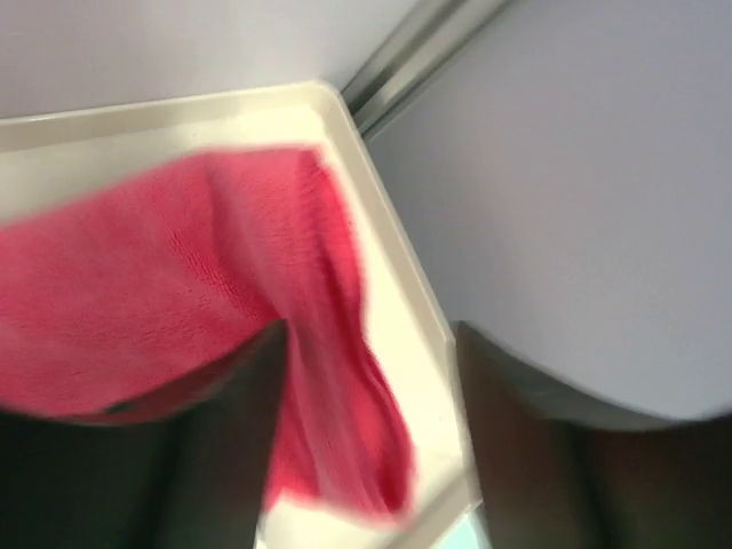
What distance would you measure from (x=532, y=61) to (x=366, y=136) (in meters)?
0.140

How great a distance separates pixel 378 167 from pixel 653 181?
213 mm

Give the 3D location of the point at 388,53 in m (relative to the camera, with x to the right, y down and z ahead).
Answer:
(0.011, -0.150, 0.298)

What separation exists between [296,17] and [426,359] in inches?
8.79

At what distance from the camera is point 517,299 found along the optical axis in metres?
0.330

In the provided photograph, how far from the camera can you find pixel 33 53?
0.554 feet

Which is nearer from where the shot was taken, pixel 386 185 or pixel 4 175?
pixel 4 175

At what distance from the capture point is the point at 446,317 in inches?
15.38

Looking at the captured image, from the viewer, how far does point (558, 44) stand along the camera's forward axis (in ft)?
0.810

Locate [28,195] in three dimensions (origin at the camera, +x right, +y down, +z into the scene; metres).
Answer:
(-0.161, -0.039, 0.208)

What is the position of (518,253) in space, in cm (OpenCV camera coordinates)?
(10.4, -1.7, 31.6)

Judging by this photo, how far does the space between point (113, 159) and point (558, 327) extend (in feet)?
0.966

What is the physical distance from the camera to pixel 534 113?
0.272 meters

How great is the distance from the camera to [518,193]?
0.982ft

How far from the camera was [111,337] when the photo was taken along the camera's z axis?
0.210 metres

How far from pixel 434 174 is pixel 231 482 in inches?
11.75

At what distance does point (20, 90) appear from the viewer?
0.600 feet

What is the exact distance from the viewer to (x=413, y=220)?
38.0 centimetres

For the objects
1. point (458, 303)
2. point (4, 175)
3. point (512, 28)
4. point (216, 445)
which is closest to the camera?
point (216, 445)

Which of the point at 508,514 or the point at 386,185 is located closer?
the point at 508,514

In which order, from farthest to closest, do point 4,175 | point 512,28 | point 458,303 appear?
point 458,303, point 512,28, point 4,175

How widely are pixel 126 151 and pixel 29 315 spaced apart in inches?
3.72

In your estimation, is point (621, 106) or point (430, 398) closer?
point (621, 106)
